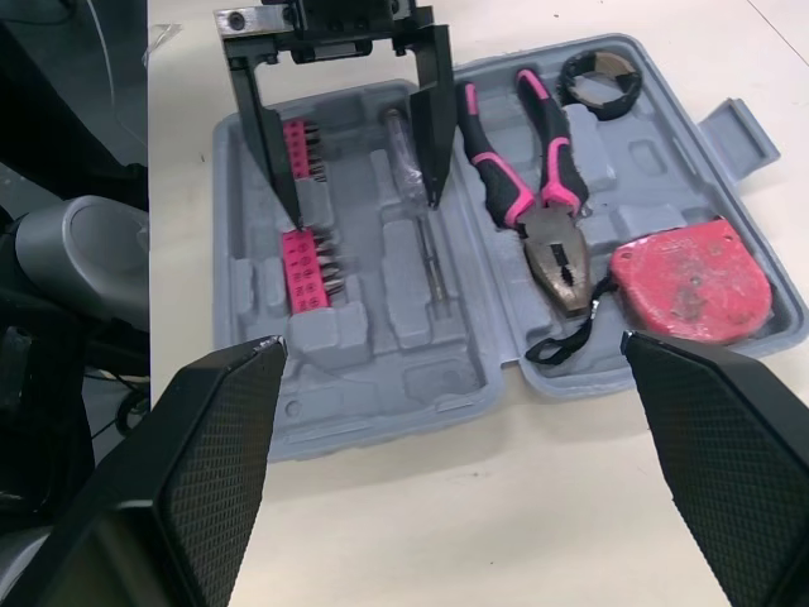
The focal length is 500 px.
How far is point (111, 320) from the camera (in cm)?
36.7
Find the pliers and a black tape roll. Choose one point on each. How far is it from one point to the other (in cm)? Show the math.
Pliers: at (544, 215), depth ≈ 23.6 cm
Black tape roll: at (608, 63), depth ≈ 28.2 cm
Offset across the image ≈ 10.8 cm
Depth offset = 28.2 - 23.6 = 4.6 cm
Distance = sqrt(offset across the image^2 + depth offset^2) = sqrt(10.8^2 + 4.6^2) = 11.7 cm
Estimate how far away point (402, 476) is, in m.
0.202
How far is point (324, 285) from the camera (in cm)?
23.3
